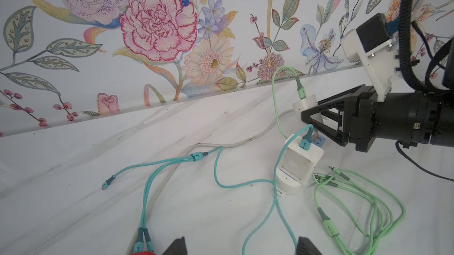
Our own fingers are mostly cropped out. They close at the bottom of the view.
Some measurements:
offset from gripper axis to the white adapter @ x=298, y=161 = Right: 8.3 cm and down: 5.5 cm
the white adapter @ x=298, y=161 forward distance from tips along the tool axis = 17.1 cm
